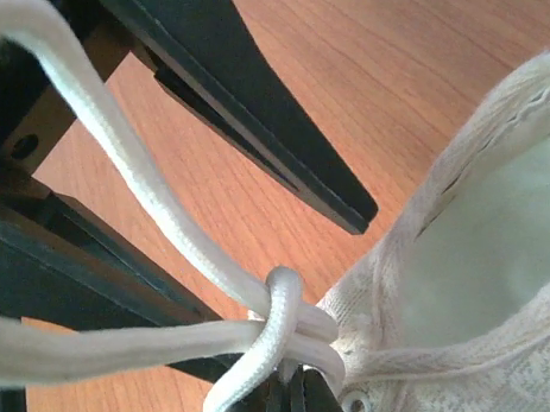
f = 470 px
Are the fingertips left or right of the sneaker near (497, 343) from this viewpoint?
left
Which horizontal direction in the frame leads the knot near (277, 343) to the sneaker near (497, 343)?
right
To move away from the knot near (277, 343), should the gripper go up or down in the image?
down
